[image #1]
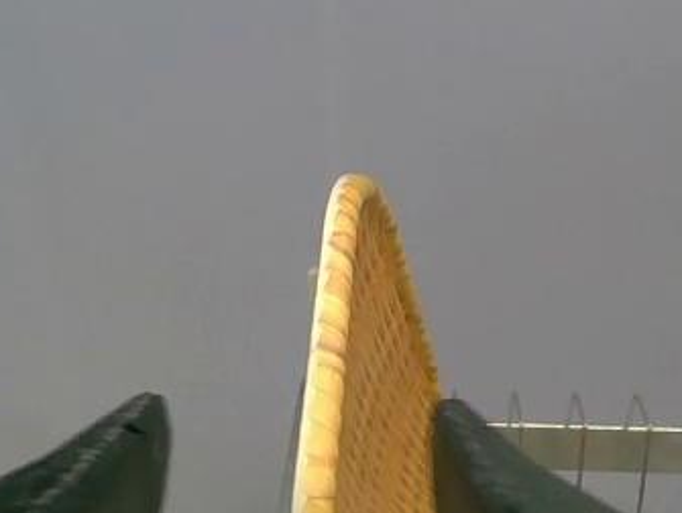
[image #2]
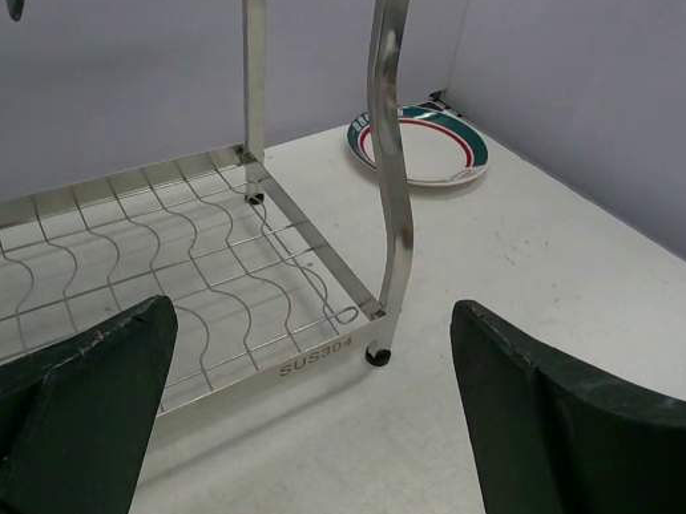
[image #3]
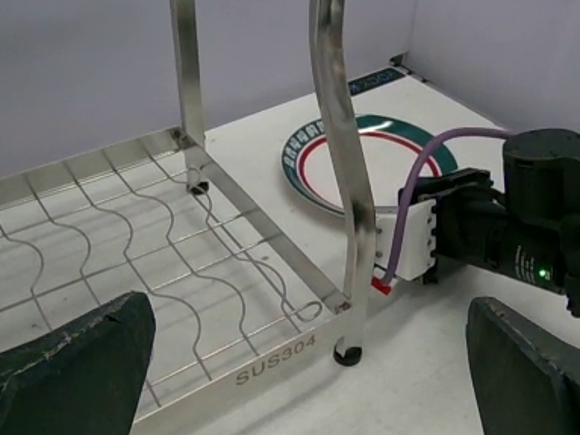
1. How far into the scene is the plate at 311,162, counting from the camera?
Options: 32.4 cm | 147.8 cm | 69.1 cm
69.1 cm
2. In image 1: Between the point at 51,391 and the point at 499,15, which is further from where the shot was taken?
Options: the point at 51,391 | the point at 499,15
the point at 51,391
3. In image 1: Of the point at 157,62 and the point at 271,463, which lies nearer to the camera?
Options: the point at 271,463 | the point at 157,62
the point at 157,62
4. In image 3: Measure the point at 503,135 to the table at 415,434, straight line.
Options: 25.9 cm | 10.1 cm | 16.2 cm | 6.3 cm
25.9 cm
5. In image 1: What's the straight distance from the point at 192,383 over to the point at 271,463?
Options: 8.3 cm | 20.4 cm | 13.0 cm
8.3 cm
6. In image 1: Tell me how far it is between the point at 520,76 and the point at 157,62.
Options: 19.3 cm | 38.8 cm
19.3 cm
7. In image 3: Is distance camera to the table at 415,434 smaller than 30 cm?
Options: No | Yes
No
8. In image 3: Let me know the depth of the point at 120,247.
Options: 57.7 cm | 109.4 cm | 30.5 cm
57.7 cm
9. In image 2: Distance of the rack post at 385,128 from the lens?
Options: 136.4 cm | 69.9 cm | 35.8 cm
35.8 cm
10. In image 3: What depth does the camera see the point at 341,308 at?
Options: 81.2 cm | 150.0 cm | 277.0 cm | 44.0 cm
44.0 cm
